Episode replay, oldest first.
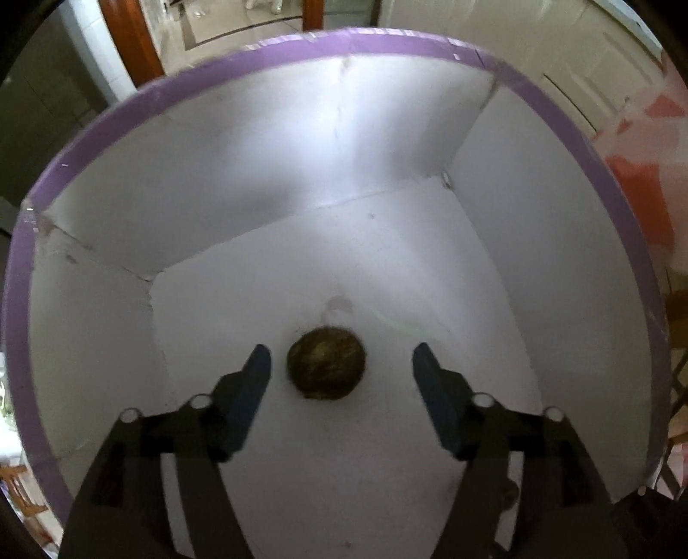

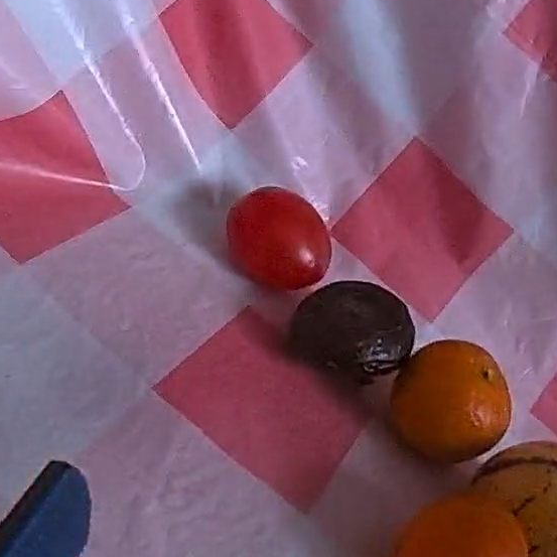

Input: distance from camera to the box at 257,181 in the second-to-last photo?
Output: Maybe 13.8 centimeters.
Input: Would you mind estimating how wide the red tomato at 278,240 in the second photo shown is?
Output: Approximately 3.7 centimeters.
